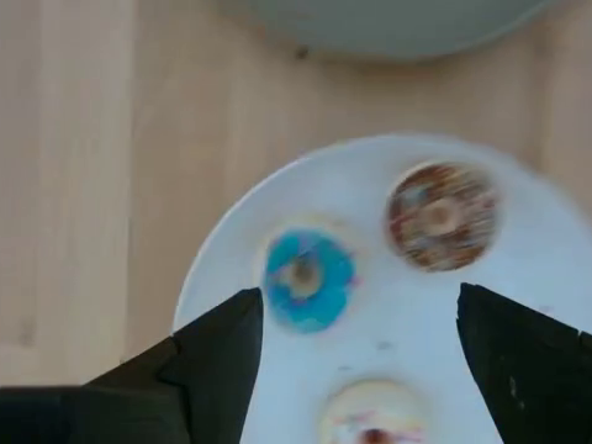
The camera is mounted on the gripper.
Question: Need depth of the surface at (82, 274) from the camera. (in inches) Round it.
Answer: About 8 in

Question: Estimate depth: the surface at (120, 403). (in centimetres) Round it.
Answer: About 5 cm

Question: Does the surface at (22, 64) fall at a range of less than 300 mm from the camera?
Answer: Yes

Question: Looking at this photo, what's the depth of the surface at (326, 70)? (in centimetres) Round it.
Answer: About 19 cm

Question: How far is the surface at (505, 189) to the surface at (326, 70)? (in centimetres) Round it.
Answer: About 10 cm

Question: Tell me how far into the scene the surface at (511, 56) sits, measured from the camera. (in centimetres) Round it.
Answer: About 18 cm

